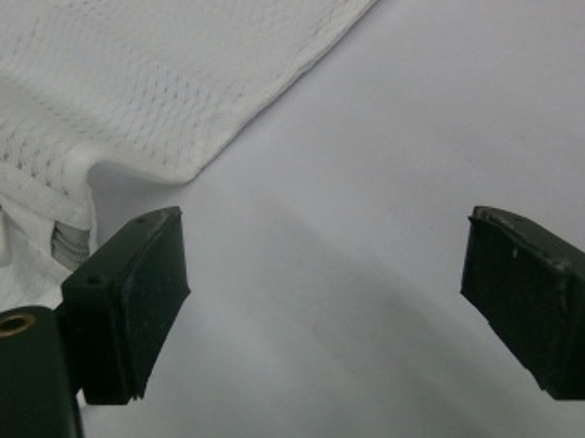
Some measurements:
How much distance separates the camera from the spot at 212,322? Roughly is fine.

Approximately 13 cm.

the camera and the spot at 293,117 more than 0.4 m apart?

No.

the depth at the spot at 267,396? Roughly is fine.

Approximately 12 cm.

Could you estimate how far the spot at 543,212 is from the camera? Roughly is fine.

Approximately 14 cm.

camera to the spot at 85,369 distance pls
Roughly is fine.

Approximately 7 cm.

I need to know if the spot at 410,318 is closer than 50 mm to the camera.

No.

